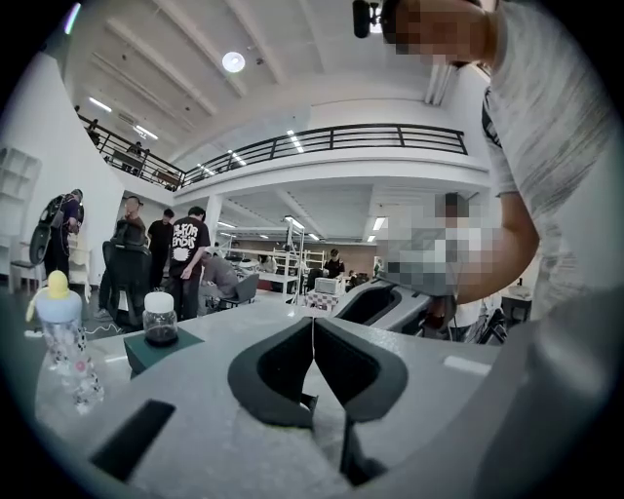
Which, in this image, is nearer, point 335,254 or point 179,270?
point 179,270

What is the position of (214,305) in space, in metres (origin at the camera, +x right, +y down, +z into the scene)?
(-1.618, 0.953, 2.091)

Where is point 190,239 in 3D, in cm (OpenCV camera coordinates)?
(-131.2, -9.6, 131.9)

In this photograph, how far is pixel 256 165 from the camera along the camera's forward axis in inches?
102.04

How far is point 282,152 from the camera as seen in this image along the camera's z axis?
9.485ft

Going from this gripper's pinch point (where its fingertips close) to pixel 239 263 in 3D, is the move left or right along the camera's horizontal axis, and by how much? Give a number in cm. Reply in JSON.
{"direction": "left", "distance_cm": 144.2}

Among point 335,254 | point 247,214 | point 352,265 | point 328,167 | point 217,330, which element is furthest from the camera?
point 352,265

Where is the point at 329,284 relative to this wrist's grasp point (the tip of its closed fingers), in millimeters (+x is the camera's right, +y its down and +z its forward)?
(319, 663, 2757)

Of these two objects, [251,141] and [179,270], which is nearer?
[179,270]

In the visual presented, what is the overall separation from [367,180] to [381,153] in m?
0.501

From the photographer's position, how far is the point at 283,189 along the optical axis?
2725mm

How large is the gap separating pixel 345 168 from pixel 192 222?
2233 mm

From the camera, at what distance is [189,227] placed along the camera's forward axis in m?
1.325

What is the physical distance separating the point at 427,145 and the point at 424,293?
3.421 meters

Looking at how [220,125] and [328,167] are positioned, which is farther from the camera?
[220,125]

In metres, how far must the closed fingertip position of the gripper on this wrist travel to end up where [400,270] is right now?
0.131

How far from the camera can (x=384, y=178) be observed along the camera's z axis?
2017 mm

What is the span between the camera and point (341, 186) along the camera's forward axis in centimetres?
315.0

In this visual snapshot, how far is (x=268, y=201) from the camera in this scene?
406.3 centimetres

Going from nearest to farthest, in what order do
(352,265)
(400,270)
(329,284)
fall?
(400,270)
(329,284)
(352,265)

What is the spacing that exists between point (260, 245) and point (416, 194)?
567.4 centimetres

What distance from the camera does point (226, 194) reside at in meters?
2.955

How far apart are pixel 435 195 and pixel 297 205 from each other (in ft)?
11.132

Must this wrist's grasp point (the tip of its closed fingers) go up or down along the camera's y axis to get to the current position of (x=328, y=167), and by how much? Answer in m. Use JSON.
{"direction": "up", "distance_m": 1.377}

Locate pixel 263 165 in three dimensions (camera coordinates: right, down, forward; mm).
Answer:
(-939, -1600, 2535)

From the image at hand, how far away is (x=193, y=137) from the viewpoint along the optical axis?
157.51 inches

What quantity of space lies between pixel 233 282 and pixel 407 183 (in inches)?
121.57
